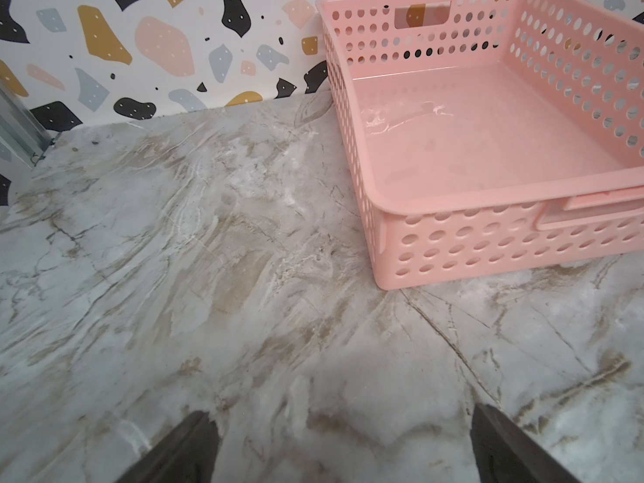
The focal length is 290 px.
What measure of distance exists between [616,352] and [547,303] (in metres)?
0.040

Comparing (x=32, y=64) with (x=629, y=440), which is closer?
(x=629, y=440)

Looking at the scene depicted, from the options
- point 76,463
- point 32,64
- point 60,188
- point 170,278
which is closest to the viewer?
point 76,463

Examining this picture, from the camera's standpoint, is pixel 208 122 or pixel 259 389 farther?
pixel 208 122

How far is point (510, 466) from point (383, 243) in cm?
9.9

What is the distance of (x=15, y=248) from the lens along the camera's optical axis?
0.257 metres

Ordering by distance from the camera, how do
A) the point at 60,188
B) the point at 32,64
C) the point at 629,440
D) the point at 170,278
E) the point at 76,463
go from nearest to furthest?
the point at 629,440 → the point at 76,463 → the point at 170,278 → the point at 60,188 → the point at 32,64

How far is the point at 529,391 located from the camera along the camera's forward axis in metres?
0.144

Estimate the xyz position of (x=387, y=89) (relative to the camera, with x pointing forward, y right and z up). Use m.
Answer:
(0.358, 0.081, 0.171)

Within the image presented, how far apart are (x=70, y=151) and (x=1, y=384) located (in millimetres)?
250

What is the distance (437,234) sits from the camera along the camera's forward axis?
0.148m

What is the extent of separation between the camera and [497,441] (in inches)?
2.83

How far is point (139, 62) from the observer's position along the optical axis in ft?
1.216

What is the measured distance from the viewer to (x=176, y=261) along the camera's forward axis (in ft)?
0.755

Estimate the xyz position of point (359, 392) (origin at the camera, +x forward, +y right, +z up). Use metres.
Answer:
(0.156, 0.021, -0.078)

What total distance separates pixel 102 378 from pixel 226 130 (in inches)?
10.07

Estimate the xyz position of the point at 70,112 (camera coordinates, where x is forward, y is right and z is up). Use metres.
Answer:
(0.394, -0.307, 0.148)

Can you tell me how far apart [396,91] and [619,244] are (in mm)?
268

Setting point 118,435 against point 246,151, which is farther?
point 246,151

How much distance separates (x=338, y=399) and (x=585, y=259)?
190 mm

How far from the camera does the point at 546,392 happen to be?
14.3cm

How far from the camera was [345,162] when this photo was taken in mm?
286

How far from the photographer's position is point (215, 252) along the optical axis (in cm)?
23.2
